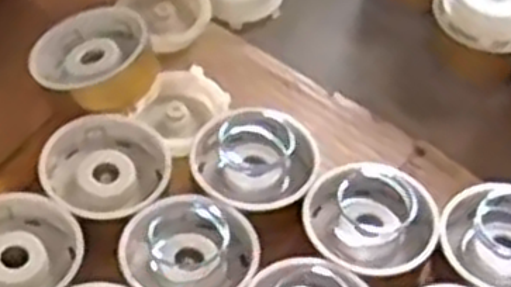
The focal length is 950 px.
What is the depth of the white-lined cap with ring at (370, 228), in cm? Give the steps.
Edge pixels: (302, 221), (439, 221)
Physical span ≈ 6.7 cm
Span in pixels = 439 − 302 = 137 px
Distance = focal length × physical span / span in pixels = 950 × 6.7 / 137 = 46.5 cm
